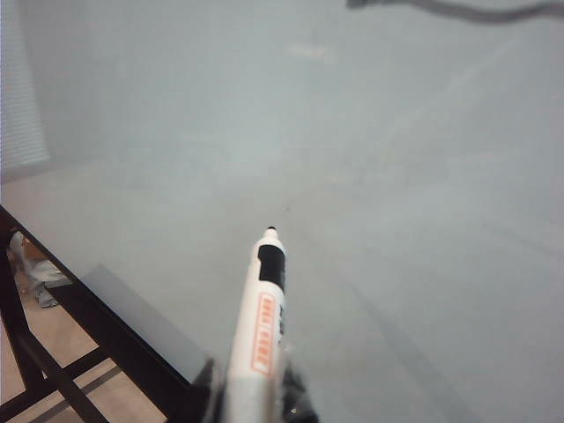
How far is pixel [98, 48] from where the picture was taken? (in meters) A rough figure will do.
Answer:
Close to 0.33 m.
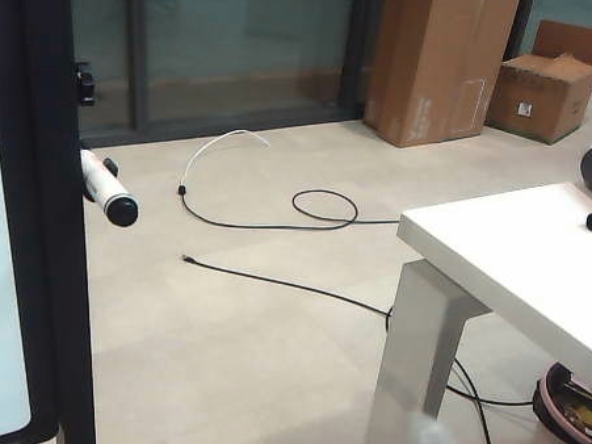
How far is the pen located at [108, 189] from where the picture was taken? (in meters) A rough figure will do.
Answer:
Close to 0.29 m.
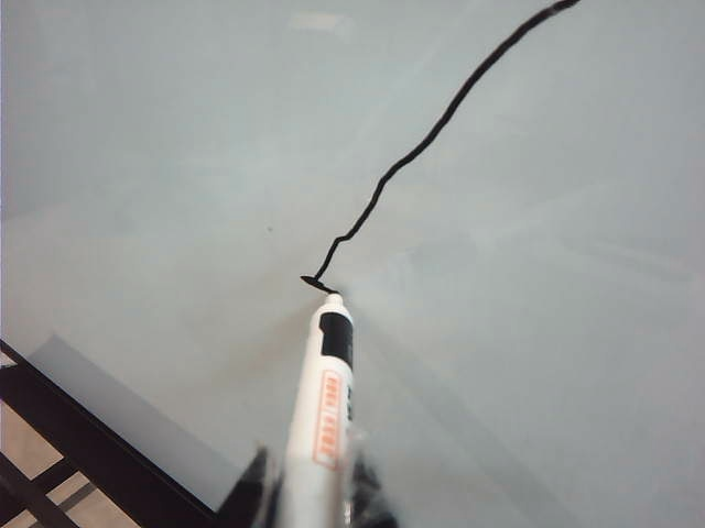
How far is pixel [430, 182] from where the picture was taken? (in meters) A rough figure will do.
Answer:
Close to 0.16 m.
